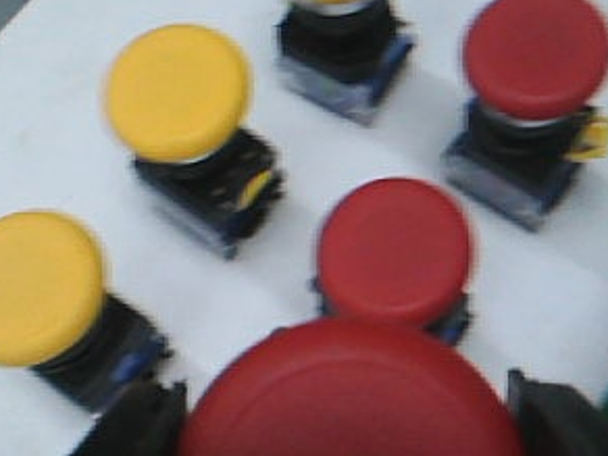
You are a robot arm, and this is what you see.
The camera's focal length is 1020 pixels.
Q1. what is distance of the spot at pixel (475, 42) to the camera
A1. The z-distance from the camera to the spot at pixel (475, 42) is 25.6 cm.

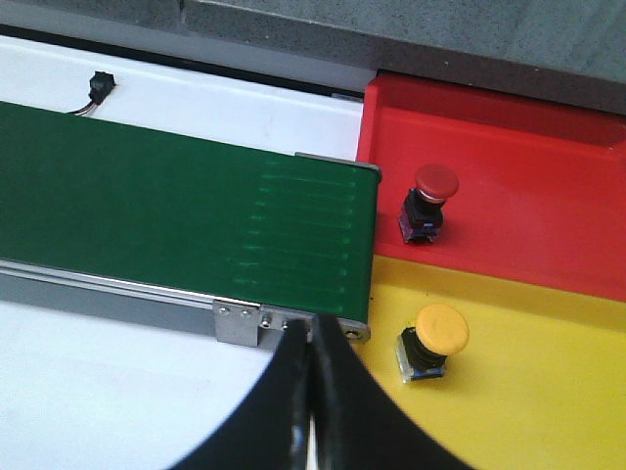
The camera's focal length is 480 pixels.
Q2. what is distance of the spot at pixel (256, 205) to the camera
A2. The z-distance from the camera to the spot at pixel (256, 205) is 38.9 cm.

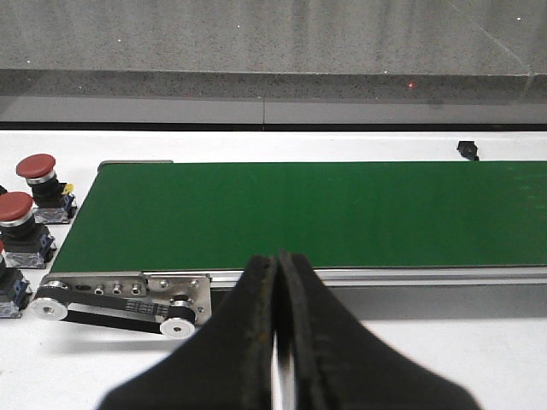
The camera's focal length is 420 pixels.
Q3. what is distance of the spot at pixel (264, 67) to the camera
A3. The z-distance from the camera to the spot at pixel (264, 67) is 59.0 cm.

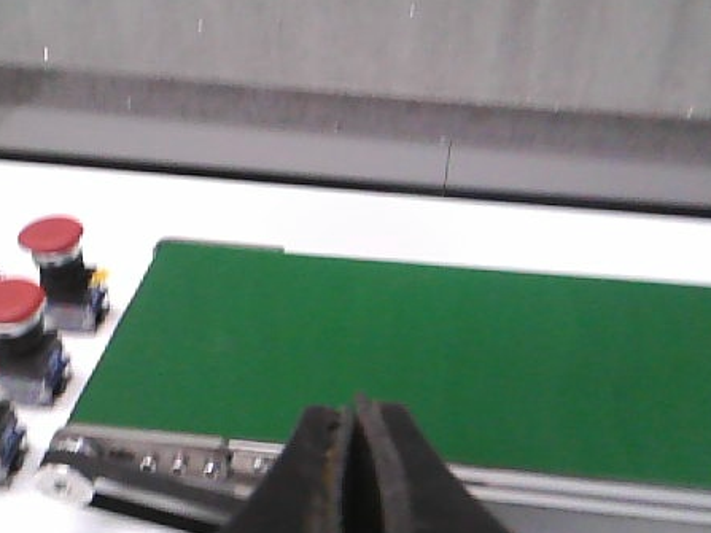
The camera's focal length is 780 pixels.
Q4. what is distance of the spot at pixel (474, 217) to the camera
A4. The z-distance from the camera to the spot at pixel (474, 217) is 62.8 cm.

